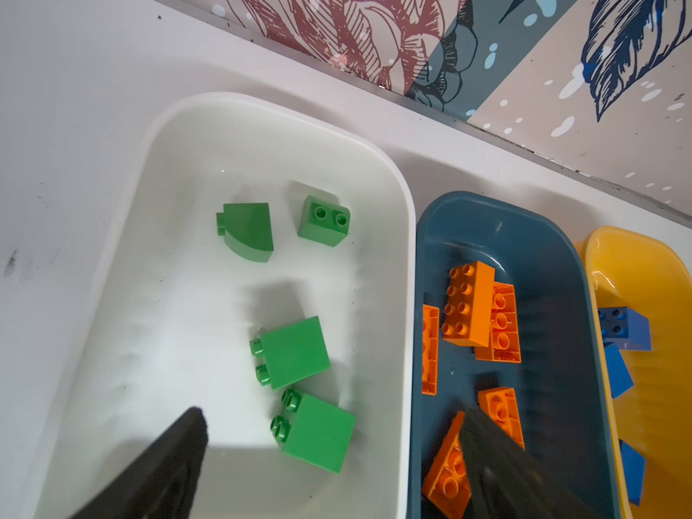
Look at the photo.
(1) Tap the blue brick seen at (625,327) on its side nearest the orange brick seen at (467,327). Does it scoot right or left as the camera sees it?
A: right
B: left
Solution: A: right
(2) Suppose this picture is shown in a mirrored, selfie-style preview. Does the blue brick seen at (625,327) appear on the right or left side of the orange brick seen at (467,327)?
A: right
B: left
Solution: B: left
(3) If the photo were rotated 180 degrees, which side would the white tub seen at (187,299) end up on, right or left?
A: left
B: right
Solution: B: right
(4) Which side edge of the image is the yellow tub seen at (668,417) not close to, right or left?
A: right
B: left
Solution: B: left
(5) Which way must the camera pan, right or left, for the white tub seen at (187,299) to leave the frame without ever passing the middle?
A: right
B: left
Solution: A: right
